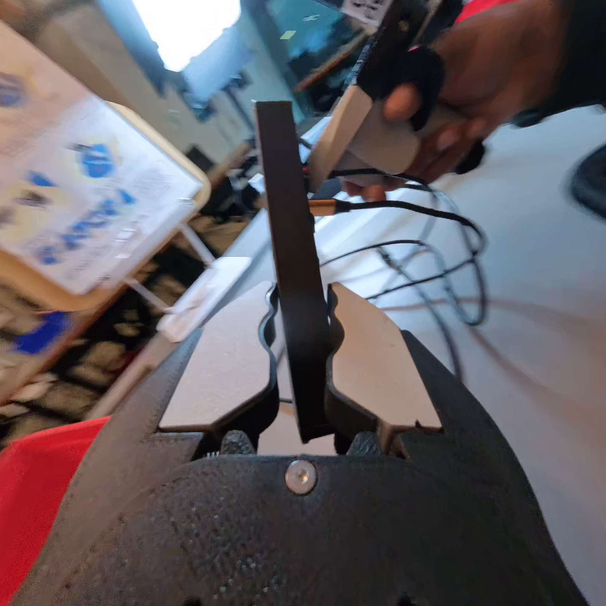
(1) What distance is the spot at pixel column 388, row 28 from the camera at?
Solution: 128 mm
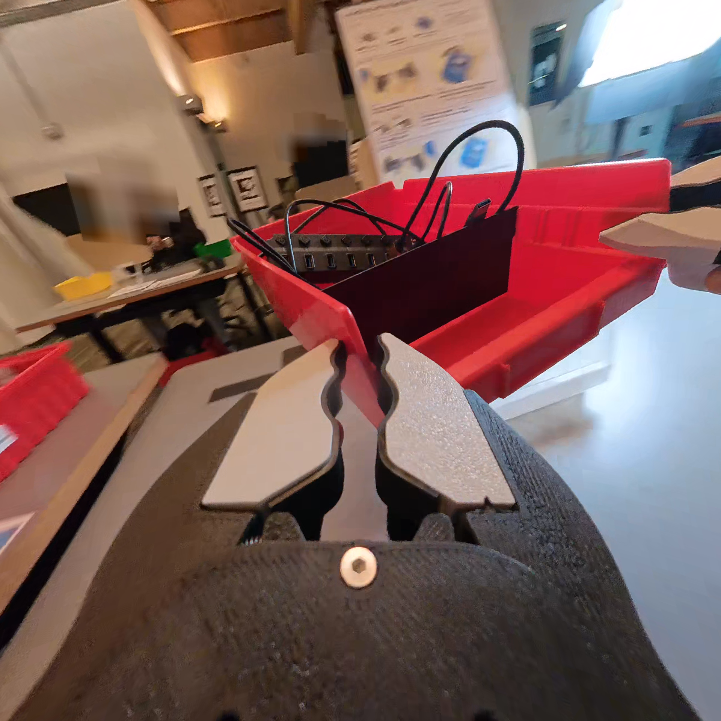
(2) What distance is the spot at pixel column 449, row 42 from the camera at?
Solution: 565 mm
